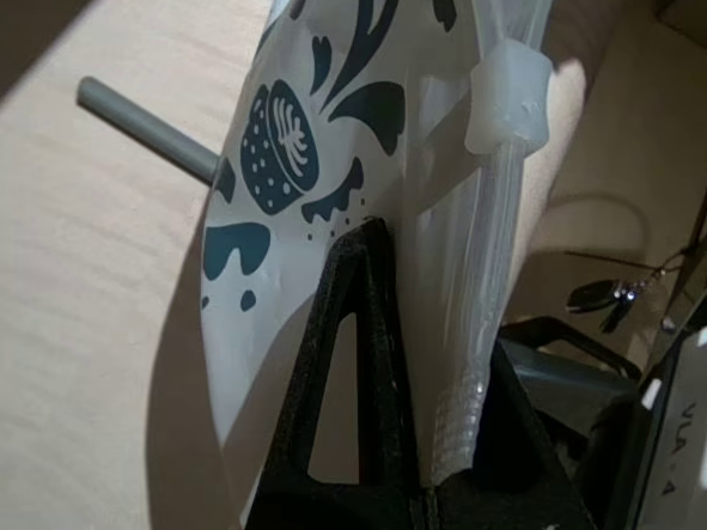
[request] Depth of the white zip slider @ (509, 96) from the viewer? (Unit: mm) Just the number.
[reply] 87
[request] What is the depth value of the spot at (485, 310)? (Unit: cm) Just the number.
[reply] 8.9
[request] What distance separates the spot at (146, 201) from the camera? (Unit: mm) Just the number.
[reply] 277
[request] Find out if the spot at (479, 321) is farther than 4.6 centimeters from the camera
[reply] Yes
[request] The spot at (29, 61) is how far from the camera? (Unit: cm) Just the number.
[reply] 28.4
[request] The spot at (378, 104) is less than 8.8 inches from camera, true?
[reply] Yes
